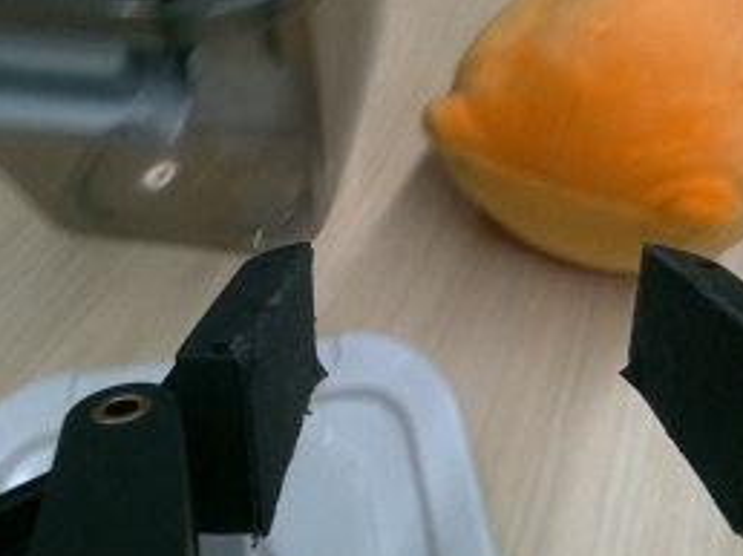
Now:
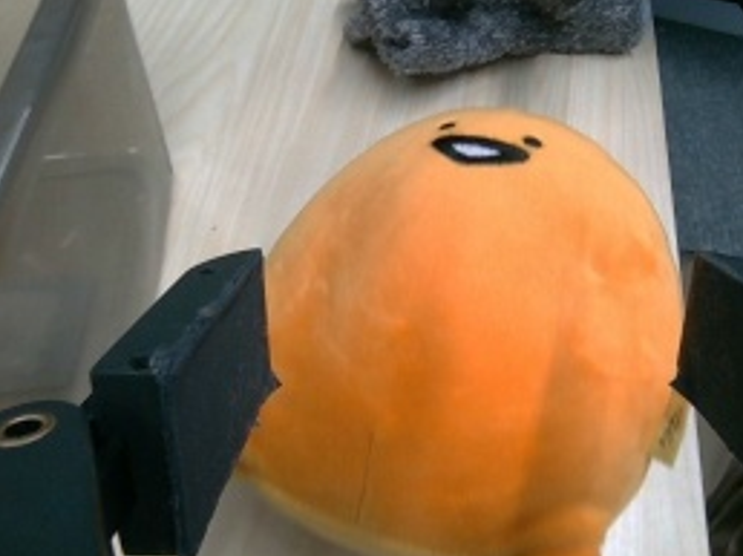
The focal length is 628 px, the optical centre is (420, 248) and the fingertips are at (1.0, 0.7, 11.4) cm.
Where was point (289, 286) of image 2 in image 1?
[513, 24]
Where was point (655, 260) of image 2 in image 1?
out of view
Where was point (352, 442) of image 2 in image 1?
[559, 106]
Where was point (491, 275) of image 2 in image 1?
[679, 7]
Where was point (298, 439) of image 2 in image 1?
[513, 112]
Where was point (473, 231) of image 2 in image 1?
out of view
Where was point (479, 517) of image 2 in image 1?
[647, 165]
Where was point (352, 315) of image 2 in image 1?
[568, 26]
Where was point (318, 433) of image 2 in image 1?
[531, 102]
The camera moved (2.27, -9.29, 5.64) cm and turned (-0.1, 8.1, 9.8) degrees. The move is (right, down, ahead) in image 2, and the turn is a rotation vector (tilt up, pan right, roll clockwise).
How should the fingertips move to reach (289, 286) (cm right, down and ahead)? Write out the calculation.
Match in image 1: (513, 24)
Lens distortion: small
Without the rotation = (513, 24) rotated by (0.1, -8.1, -9.8) degrees = (385, 19)
Parallax in y = 19 - 286 = -267 px
Pixels from centre = 19 - 248 = -229 px
Depth = (focal length * move down - pixels from centre * move ahead) / parallax = (628 * (-9.29) - (-229) * 5.64) / (-267) = (-5834.12 - (-1291.56)) / (-267) = -4542.56 / (-267) = 17.0 cm
Right of the camera = (x - centre x) * depth / focal length = (289 - 420) * 17.0 / 628 = -3.5 cm
Down from the camera = (y - centre y) * depth / focal length = (286 - 248) * 17.0 / 628 = 1.0 cm
From the fingertips = (right, down, depth) - fingertips = (-3.5, 1.0, 17.0) - (1.0, 0.7, 11.4) = (-4.5, 0.3, 5.6) cm
Is that point where the fingertips would close? no
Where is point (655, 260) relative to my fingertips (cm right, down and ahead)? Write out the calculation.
Match in image 1: out of view, so can't triangulate
Depth by eye: about 17.2 cm
Right of the camera = (x - centre x) * depth / focal length = (655 - 420) * 17.2 / 628 = 6.4 cm
Down from the camera = (y - centre y) * depth / focal length = (260 - 248) * 17.2 / 628 = 0.3 cm
From the fingertips = (right, down, depth) - fingertips = (6.4, 0.3, 17.2) - (1.0, 0.7, 11.4) = (5.4, -0.4, 5.8) cm
Is that point where the fingertips would close? no
